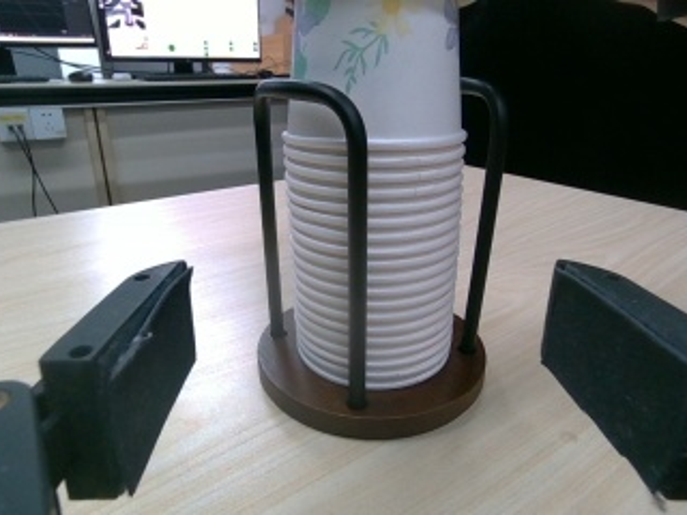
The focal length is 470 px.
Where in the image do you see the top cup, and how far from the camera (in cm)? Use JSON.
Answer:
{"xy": [376, 54], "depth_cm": 15.0}

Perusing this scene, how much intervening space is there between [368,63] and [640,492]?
0.17 metres

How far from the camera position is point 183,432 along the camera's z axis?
0.18 m

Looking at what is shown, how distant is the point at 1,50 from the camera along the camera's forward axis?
1525 millimetres

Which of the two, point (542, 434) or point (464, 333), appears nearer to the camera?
point (542, 434)

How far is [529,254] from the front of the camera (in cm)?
36.6

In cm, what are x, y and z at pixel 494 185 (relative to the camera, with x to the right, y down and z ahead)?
(6.0, -2.8, 18.7)

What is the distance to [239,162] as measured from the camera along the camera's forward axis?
175.1 centimetres

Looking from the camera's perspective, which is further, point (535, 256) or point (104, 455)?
point (535, 256)

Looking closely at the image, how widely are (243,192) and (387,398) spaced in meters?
0.39

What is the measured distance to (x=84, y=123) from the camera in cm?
137.9

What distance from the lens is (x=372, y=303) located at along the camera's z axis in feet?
0.58

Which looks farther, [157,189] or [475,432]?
[157,189]

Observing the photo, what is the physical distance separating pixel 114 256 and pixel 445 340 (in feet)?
0.87

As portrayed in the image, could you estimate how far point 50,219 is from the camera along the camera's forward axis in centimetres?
42.6

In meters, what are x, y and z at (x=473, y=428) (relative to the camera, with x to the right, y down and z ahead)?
(0.052, 0.069, 0.190)

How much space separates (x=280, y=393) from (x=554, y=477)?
0.11 m

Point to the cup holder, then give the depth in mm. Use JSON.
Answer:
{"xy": [396, 410], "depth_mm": 182}

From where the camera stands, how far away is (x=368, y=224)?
6.49 inches
